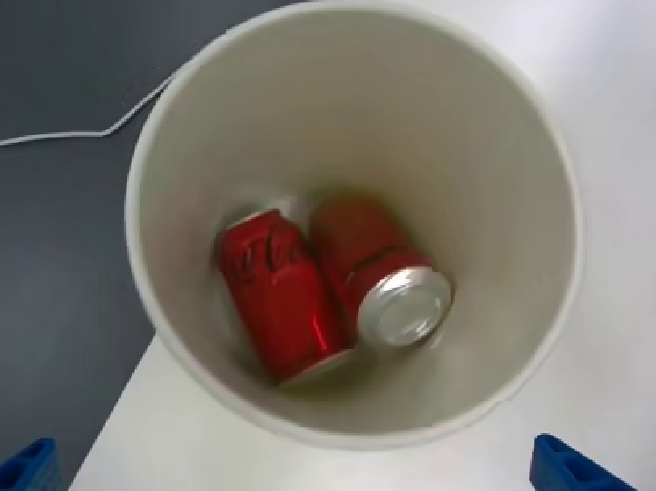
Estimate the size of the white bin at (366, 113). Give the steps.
Actual size ≈ 19.8 cm
Edge pixels: (126, 223), (579, 223)
Size in the image = 579 - 126 = 453 px
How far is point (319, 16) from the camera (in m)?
0.292
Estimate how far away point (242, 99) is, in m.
0.327
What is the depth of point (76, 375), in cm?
125.8
